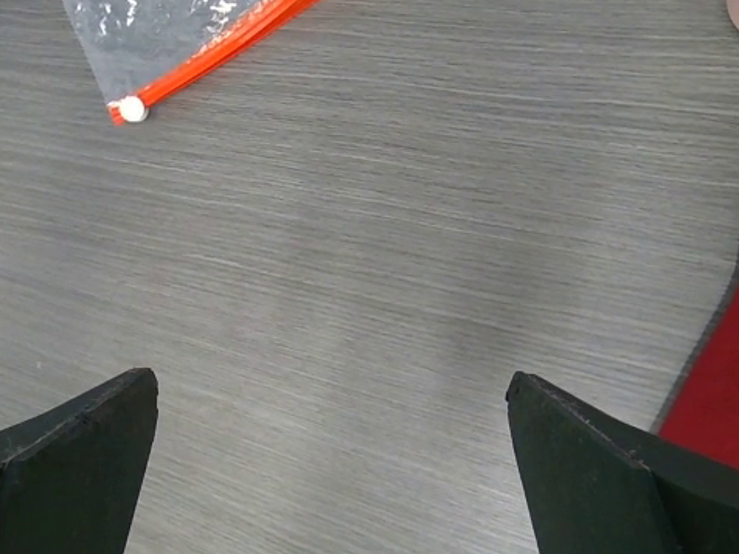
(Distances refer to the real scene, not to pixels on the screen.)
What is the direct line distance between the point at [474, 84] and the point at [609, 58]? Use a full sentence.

The distance from the point at [474, 84] to the point at [609, 58] is 66 millimeters.

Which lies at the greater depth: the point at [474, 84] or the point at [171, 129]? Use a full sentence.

Between the point at [474, 84] and the point at [171, 129], the object deeper in the scene is the point at [171, 129].

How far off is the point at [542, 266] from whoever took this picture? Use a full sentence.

In camera coordinates, the point at [542, 266] has a depth of 314 millimeters.

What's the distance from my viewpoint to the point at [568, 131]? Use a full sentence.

The range from the camera to the point at [568, 131] is 314 millimeters.

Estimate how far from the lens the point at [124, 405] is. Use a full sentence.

In camera coordinates, the point at [124, 405] has a depth of 123 millimeters.

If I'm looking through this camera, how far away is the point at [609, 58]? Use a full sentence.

The camera depth at the point at [609, 58] is 310 millimeters.

